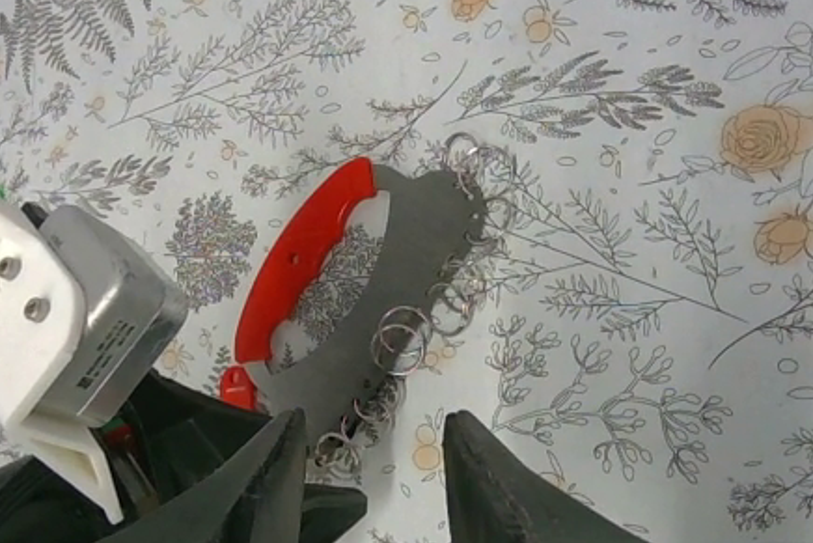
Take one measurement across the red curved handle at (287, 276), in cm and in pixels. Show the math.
True span ≈ 11.7 cm
Edges: (235, 359), (362, 159)
Span in pixels = √((362 − 235)² + (359 − 159)²) = 237 px
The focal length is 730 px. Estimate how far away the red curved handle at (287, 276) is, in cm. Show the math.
Distance from the camera = focal length × true span ÷ span in pixels = 730 × 11.7 ÷ 237 = 36.0 cm
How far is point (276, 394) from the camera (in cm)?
35.8
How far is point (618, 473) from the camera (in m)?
0.290
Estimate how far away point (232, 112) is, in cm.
39.1
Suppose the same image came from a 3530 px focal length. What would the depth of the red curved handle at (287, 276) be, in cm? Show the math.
Distance from the camera = focal length × true span ÷ span in pixels = 3530 × 11.7 ÷ 237 = 174.3 cm
